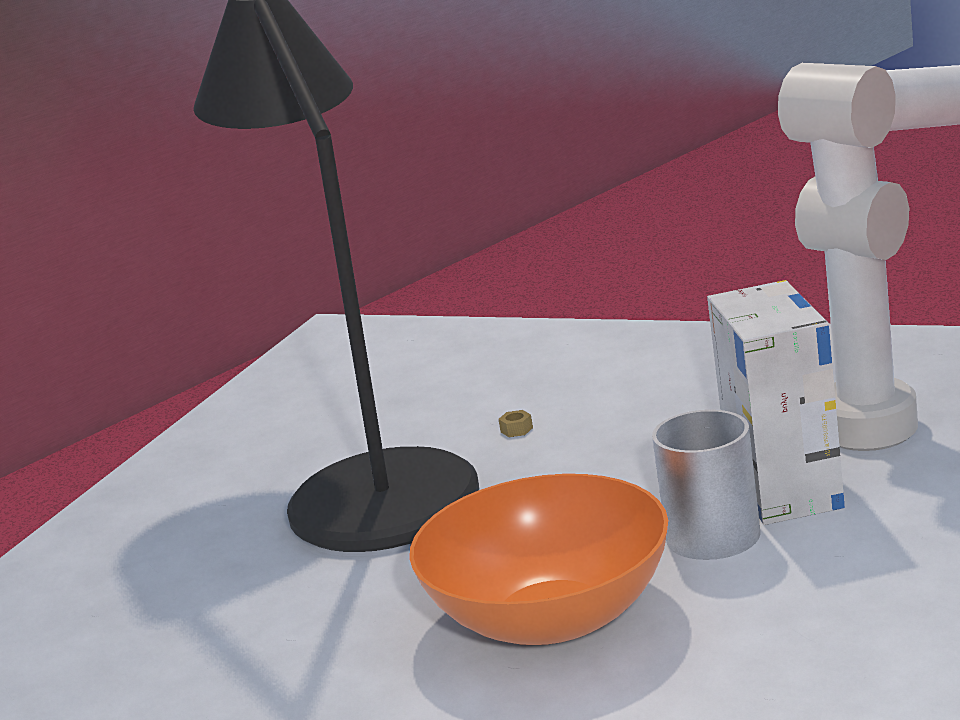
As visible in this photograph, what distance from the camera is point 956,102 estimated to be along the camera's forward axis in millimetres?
1294

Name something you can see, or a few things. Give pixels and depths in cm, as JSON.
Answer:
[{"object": "box", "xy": [780, 396], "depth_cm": 122.4}, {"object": "mug", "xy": [707, 483], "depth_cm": 120.3}]

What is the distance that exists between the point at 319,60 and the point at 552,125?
11.632 ft

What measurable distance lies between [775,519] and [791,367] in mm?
124

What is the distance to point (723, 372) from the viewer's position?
1.292 meters

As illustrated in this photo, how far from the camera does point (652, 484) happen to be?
135.3 centimetres

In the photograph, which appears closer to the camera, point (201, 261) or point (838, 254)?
point (838, 254)

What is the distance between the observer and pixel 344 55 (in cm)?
427.9

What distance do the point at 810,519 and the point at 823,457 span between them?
5.0 cm

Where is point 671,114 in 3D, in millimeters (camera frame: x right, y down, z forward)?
(602, -772, 5224)

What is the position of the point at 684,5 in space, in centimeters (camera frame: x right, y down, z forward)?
(63.7, -110.5, 517.9)

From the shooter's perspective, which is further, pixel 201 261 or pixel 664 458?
pixel 201 261

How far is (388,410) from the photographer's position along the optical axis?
62.14 inches

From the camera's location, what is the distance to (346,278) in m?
1.271

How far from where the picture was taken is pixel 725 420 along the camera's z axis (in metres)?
1.250

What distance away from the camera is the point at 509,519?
125.4 cm

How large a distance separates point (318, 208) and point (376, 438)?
300.6cm

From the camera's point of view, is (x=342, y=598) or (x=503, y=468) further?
(x=503, y=468)
